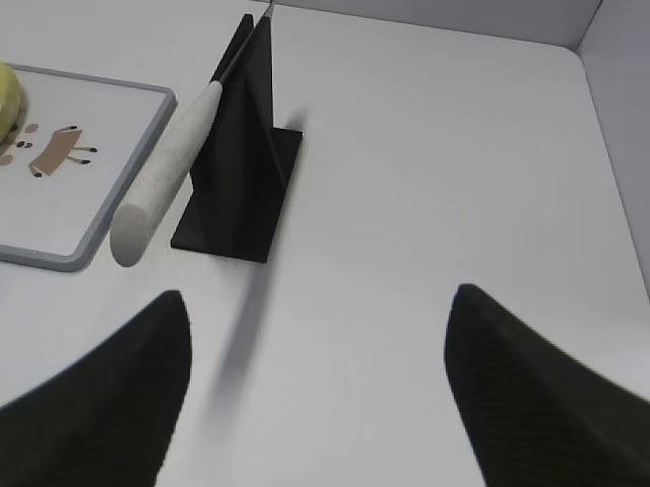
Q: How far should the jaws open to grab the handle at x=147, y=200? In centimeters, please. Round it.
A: approx. 2 centimeters
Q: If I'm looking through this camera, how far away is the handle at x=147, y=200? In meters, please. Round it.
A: approx. 0.24 meters
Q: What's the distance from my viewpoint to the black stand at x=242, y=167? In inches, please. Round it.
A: approx. 15 inches
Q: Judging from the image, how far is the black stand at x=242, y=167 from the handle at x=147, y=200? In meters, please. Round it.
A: approx. 0.15 meters
